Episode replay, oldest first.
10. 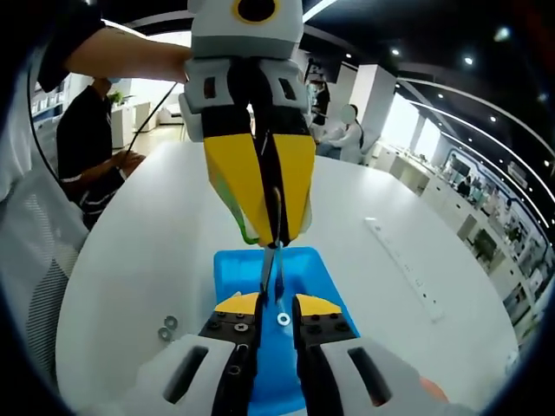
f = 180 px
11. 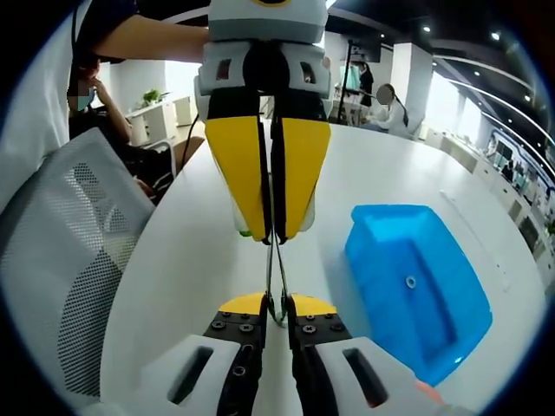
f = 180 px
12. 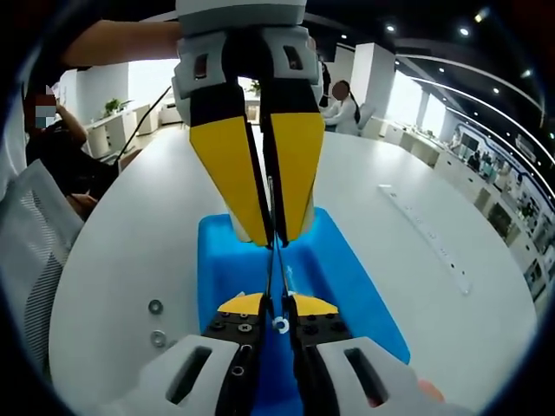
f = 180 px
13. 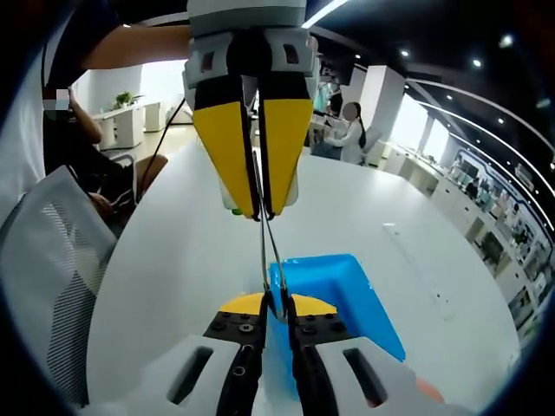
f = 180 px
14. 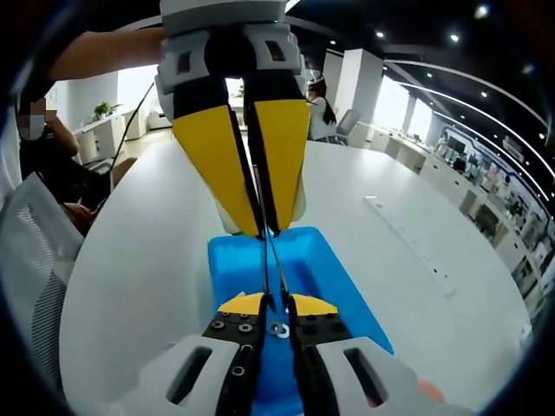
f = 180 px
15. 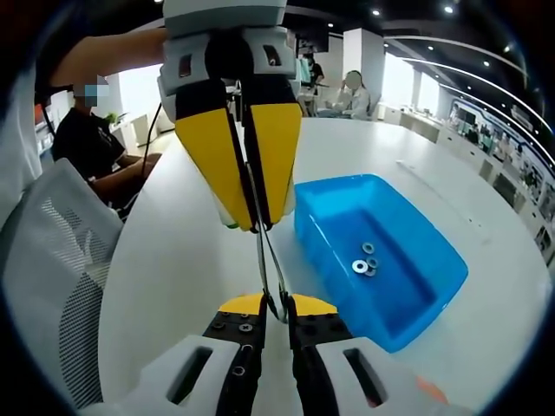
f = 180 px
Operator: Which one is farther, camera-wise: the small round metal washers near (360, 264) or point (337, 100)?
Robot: Point (337, 100)
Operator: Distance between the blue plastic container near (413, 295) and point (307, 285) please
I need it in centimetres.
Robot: 11.2 centimetres
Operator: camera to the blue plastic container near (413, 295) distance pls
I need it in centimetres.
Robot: 13.4 centimetres
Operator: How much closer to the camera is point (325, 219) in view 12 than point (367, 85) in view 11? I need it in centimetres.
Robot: 133.1 centimetres
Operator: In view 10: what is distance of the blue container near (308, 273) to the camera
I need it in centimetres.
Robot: 22.3 centimetres
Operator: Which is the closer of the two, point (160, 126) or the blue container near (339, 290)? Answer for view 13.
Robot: The blue container near (339, 290)
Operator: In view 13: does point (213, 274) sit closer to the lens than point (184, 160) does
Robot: Yep
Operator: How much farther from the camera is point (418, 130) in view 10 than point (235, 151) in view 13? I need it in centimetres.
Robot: 367.5 centimetres
